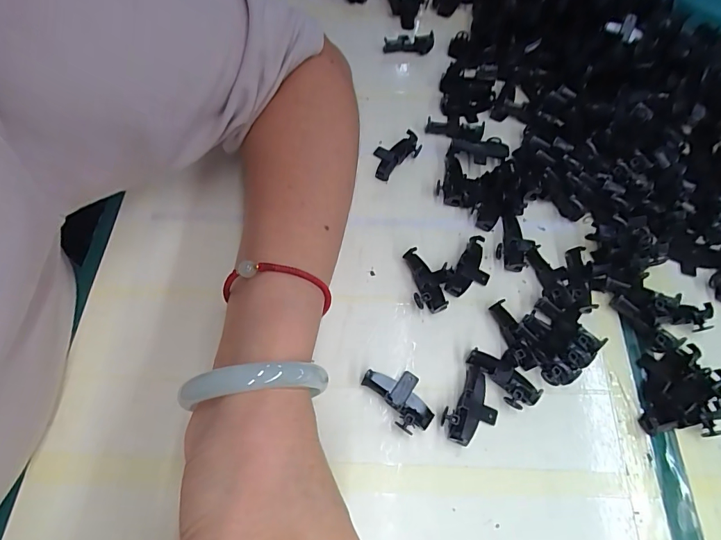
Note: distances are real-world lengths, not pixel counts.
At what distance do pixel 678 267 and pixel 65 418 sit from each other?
37.4 cm

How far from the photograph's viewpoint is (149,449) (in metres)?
0.215

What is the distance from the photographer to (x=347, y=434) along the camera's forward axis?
0.736 ft

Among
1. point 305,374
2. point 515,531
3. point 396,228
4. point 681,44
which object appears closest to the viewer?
point 305,374

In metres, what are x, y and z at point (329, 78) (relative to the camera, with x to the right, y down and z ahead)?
(-0.017, -0.105, 0.232)

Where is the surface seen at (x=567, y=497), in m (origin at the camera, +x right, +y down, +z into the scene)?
(0.105, 0.116, 0.216)

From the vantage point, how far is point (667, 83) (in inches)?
12.44

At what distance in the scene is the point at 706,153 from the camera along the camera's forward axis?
31.1 cm

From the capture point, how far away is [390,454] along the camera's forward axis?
0.724ft

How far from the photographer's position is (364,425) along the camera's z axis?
22.6cm

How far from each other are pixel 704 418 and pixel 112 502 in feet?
1.000

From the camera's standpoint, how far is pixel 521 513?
0.697 ft

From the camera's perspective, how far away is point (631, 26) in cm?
32.1

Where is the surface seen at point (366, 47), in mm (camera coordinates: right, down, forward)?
(5, -190, 362)

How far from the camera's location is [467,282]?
0.263m

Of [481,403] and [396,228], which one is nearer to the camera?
[481,403]

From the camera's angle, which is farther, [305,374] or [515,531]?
[515,531]

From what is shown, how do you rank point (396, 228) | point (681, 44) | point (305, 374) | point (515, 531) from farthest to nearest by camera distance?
point (681, 44), point (396, 228), point (515, 531), point (305, 374)

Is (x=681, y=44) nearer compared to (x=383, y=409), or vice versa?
(x=383, y=409)

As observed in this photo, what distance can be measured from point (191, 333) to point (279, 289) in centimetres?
9.5

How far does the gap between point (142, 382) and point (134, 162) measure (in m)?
0.118

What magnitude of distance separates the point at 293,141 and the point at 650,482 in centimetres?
25.7

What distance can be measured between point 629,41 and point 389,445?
336mm
